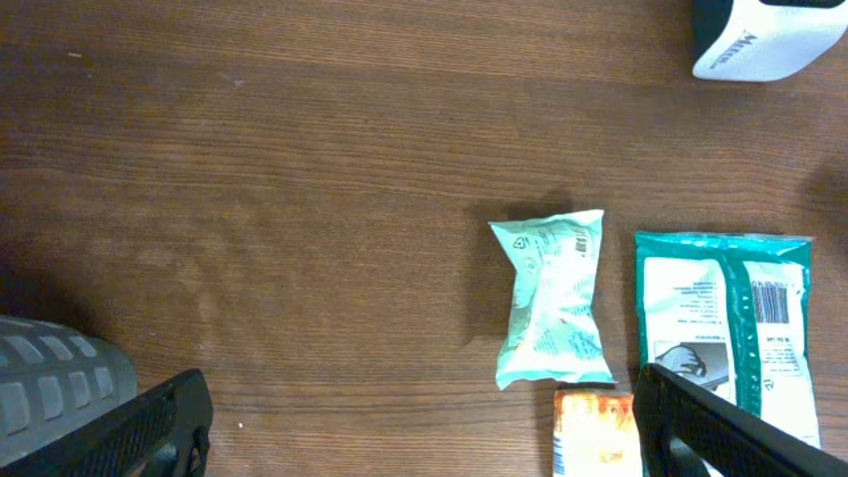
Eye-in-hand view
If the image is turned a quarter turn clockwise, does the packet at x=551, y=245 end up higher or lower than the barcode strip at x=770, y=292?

higher

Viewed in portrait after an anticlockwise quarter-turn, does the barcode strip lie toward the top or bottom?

top

